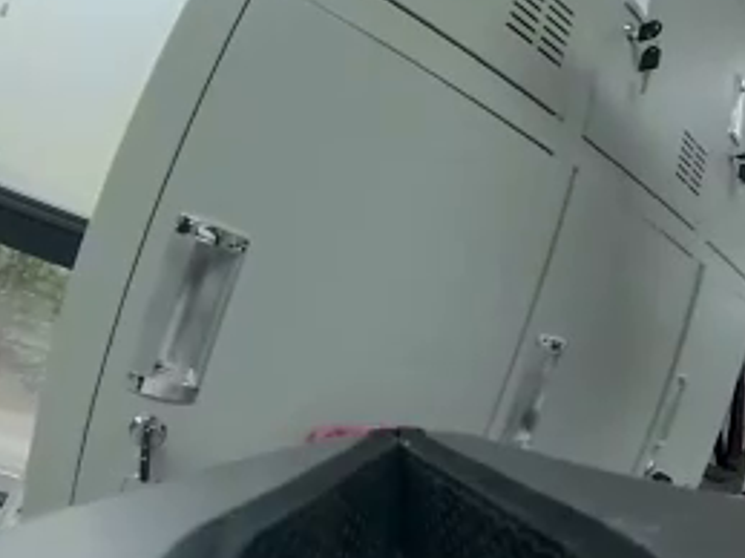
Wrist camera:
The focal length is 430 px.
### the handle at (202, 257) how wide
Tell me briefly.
About 4.1 cm, judging by the image.

